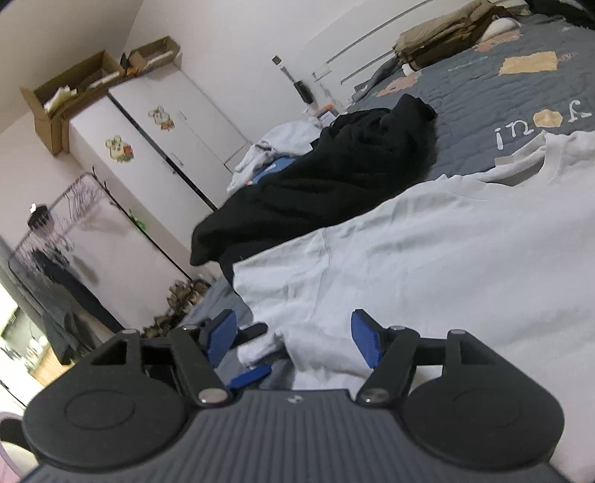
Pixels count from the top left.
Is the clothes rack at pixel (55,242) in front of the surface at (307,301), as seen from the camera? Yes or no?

No.

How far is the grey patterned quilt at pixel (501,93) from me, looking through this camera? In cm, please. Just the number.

40.3

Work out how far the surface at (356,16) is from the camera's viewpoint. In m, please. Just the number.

1.190

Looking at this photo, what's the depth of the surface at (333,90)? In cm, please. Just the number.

171.0

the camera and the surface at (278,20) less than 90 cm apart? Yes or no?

No.

